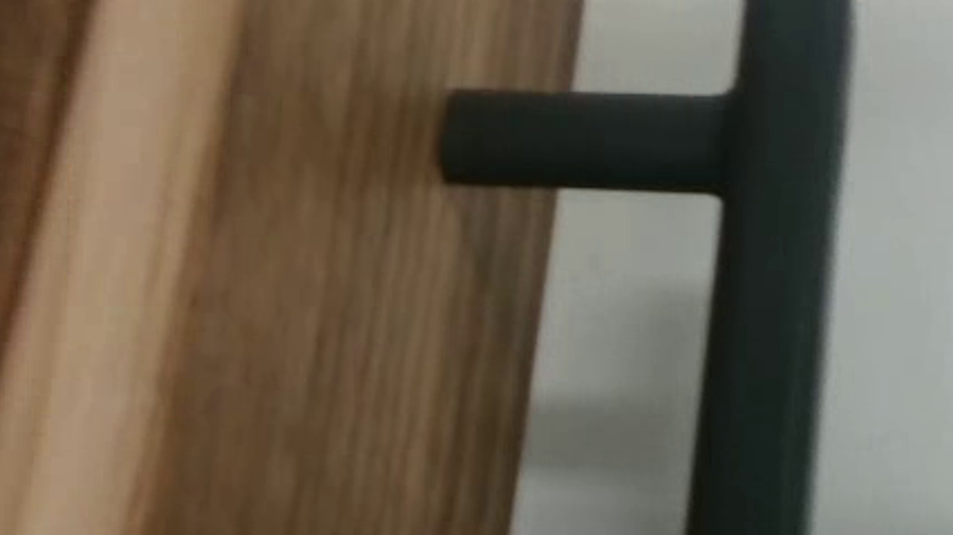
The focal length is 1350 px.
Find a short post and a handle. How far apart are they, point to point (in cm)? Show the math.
Short post: pixel (589, 139), depth ≈ 17.8 cm
Handle: pixel (763, 392), depth ≈ 15.4 cm
Gap in the image plane ≈ 4.0 cm
Depth gap = 17.8 − 15.4 = 2.4 cm
Total distance = √(gap in the image plane² + depth gap²) = √(4.0² + 2.4²) = 4.7 cm
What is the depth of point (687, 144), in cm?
17.3
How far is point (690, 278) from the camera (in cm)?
25.4
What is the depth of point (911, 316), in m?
0.243
